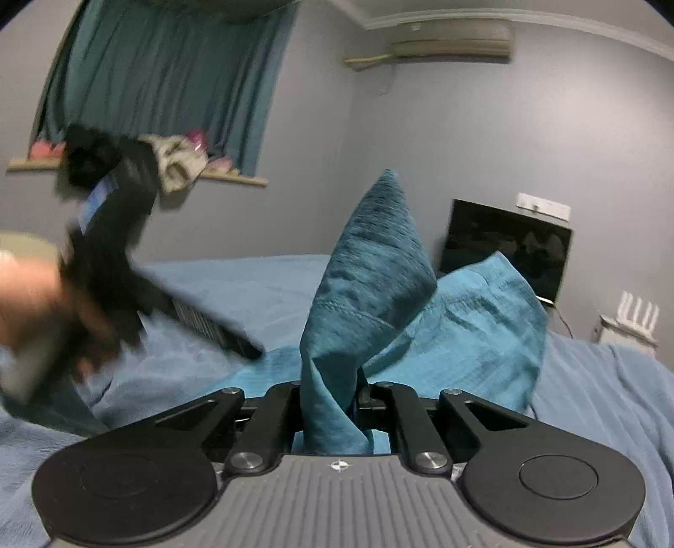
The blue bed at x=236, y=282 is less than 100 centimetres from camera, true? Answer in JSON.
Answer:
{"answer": true}
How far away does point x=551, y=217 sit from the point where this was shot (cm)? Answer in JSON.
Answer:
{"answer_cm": 148.9}
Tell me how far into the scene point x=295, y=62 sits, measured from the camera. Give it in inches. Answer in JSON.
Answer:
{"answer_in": 75.3}
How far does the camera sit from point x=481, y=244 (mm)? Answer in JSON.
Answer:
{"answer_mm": 1609}
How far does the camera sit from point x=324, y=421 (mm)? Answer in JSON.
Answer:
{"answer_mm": 90}
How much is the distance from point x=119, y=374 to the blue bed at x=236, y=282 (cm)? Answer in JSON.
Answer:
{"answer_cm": 42.5}
